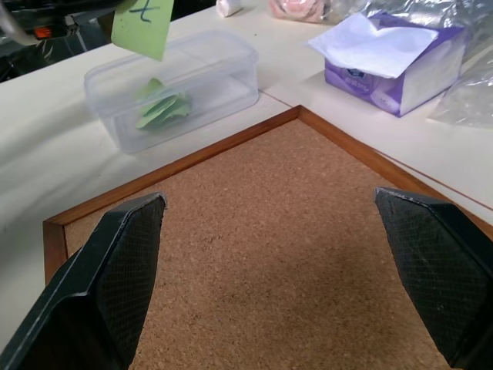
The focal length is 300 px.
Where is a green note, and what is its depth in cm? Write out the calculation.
Location: (141, 23)
Edge pixels: (113, 20), (167, 30)
Size in pixels = √((167 − 113)² + (30 − 20)²) = 55 px
Physical size ≈ 4.7 cm
Distance = focal length × physical size ÷ size in pixels = 300 × 4.7 ÷ 55 = 25.6 cm
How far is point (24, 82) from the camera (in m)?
0.586
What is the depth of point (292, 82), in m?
0.413
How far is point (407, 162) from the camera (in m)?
0.276
